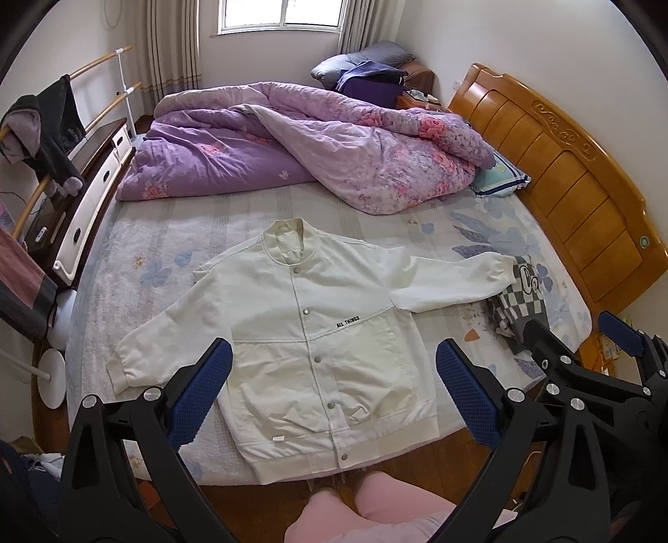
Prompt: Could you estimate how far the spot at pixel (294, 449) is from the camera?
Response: 0.459 m.

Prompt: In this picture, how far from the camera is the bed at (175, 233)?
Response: 0.735 m.

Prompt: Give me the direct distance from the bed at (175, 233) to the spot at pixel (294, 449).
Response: 0.729 m.

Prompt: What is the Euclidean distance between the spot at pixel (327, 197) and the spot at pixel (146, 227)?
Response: 0.679 m.

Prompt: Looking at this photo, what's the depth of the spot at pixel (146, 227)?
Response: 0.726 m.

